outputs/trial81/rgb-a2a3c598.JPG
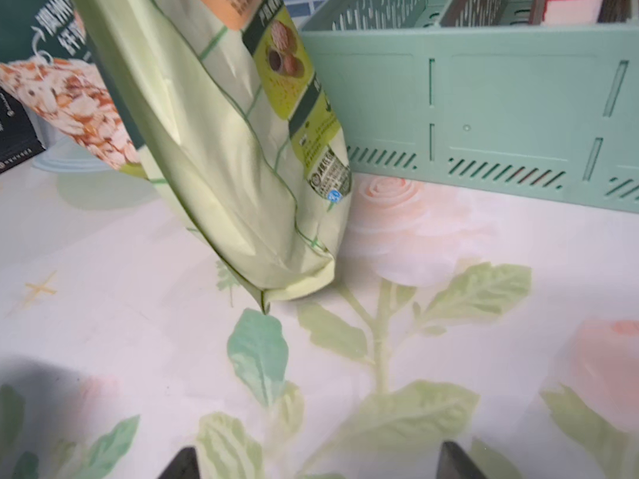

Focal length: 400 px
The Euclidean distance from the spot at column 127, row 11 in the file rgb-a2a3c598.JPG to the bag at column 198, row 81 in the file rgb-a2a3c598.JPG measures 27 millimetres.
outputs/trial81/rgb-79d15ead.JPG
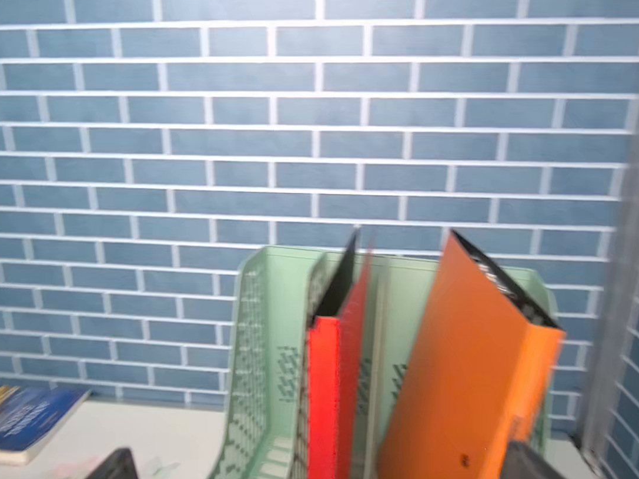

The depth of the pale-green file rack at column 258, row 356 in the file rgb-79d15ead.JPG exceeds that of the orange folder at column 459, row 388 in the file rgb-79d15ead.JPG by 213 millimetres.
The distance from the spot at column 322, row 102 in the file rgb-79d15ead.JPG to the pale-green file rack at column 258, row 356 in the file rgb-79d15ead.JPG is 341 millimetres.
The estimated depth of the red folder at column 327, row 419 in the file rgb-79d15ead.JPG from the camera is 271 millimetres.
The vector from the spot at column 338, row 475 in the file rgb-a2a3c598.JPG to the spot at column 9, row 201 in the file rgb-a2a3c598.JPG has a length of 378 millimetres.
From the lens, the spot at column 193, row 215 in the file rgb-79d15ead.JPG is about 613 millimetres away.
